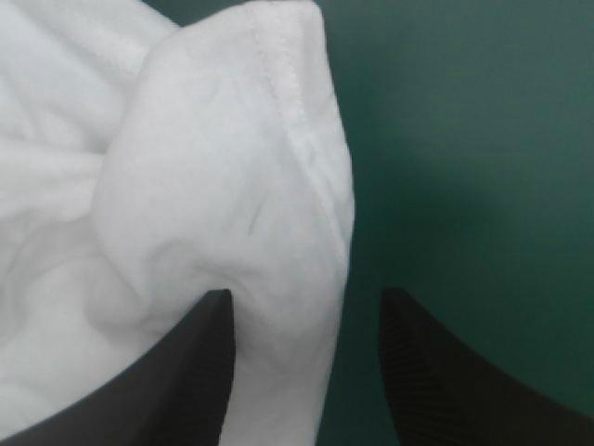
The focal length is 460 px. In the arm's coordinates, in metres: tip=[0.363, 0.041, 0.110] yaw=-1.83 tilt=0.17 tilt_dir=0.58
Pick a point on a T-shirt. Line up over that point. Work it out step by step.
T-shirt: pixel (260, 214)
Where the gripper would land: (305, 304)
Gap right in the image: about -0.013 m
Gap up in the image: about 0.026 m
Image right, in the arm's axes = (cos(yaw), sin(yaw)) = (cos(-1.83), sin(-1.83)) = (-0.256, -0.967)
Image up, in the arm's axes = (-sin(yaw), cos(yaw)) = (0.967, -0.256)
Move = gap right * image right + gap up * image up = -0.013 * (-0.256, -0.967) + 0.026 * (0.967, -0.256) = (0.028, 0.006) m
New position = tip + move = (0.363, 0.041) + (0.028, 0.006) = (0.391, 0.047) m
Distance to move = sqrt(0.028^2 + 0.006^2) = 0.029 m
Lined up before the move (within 0.02 m)? 0.029 >= 0.02, so no
